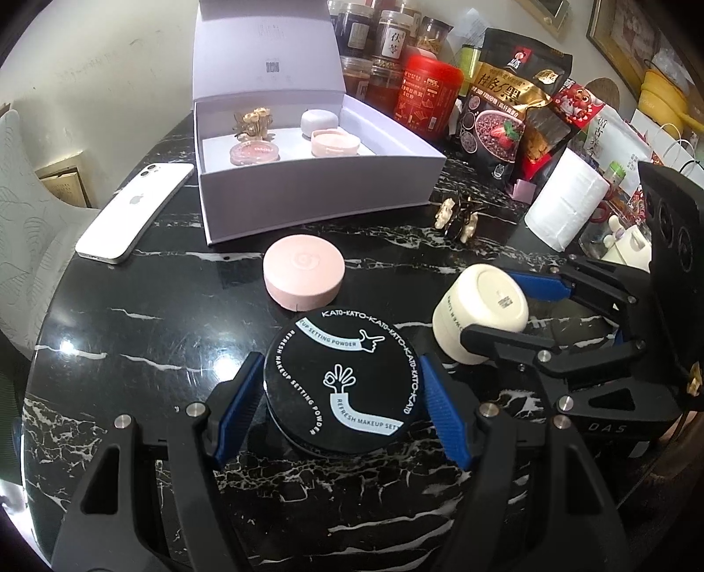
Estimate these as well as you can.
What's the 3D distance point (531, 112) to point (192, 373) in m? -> 0.500m
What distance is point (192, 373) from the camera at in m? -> 0.127m
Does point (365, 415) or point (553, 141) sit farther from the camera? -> point (553, 141)
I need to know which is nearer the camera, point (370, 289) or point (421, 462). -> point (421, 462)
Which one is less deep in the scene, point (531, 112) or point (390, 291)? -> point (390, 291)
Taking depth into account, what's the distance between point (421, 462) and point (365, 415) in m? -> 0.066m
